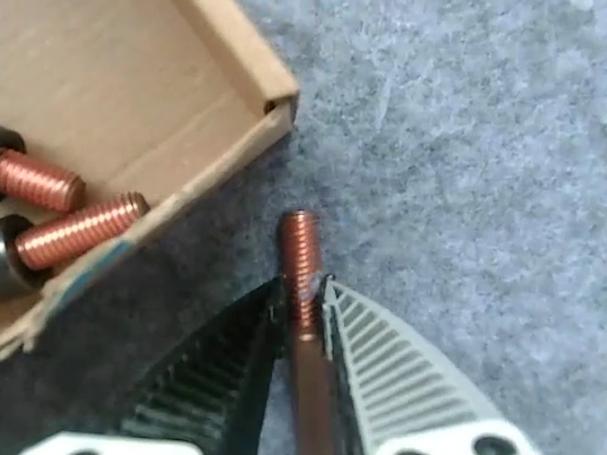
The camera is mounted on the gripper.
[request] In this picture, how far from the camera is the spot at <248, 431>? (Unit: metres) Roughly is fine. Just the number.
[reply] 0.10
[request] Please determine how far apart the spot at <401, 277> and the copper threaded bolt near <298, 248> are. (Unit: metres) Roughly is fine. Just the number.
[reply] 0.03
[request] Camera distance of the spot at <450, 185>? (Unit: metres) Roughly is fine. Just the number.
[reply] 0.12
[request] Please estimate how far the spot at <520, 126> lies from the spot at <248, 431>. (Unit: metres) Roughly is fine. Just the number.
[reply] 0.09
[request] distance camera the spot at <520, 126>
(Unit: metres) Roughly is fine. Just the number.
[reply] 0.12
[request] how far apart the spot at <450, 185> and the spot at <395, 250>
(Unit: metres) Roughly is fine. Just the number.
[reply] 0.02
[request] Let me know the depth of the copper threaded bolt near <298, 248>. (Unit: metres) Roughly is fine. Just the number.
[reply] 0.12
